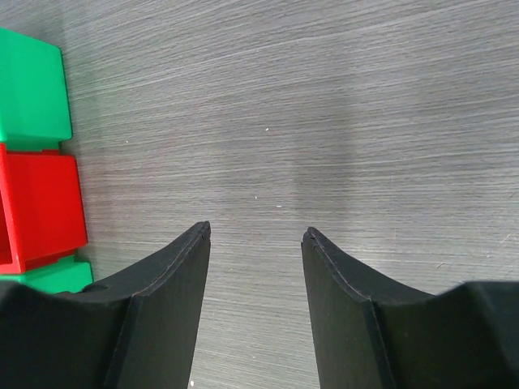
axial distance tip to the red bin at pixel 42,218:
3.9 inches.
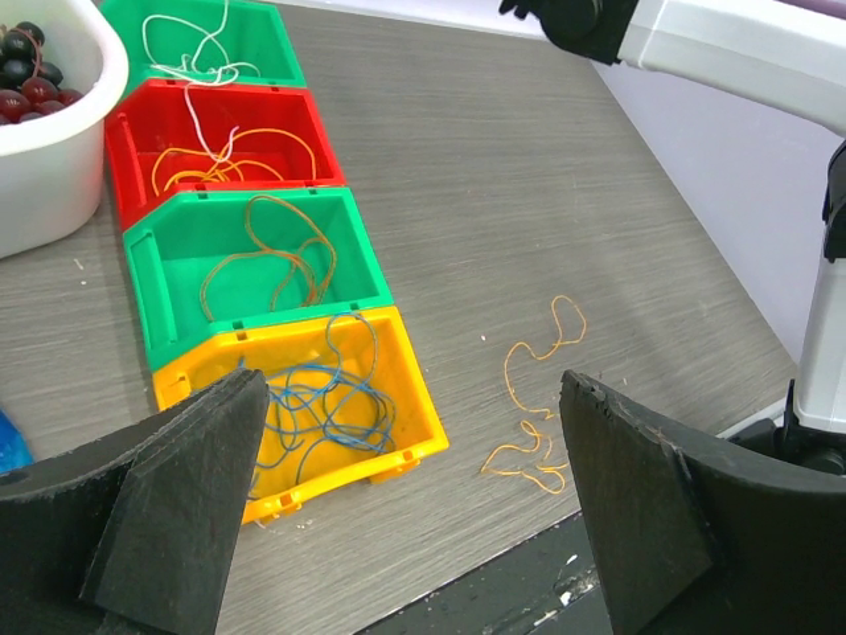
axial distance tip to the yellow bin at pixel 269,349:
5.5 inches.
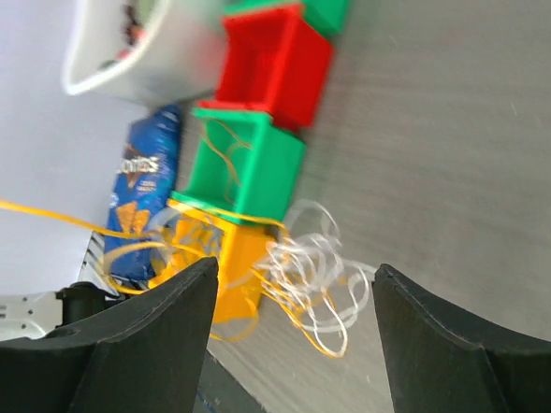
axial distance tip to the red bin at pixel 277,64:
11.4 inches.
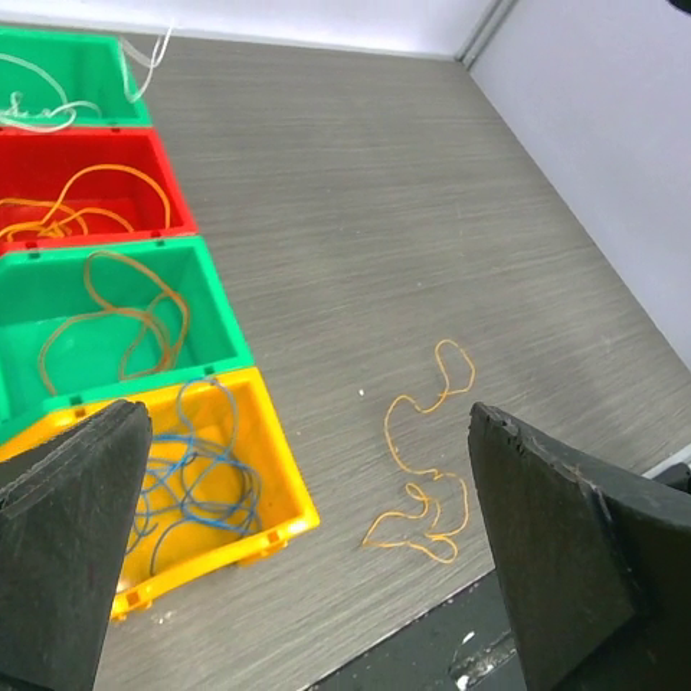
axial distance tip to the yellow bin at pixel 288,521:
2.5 inches.
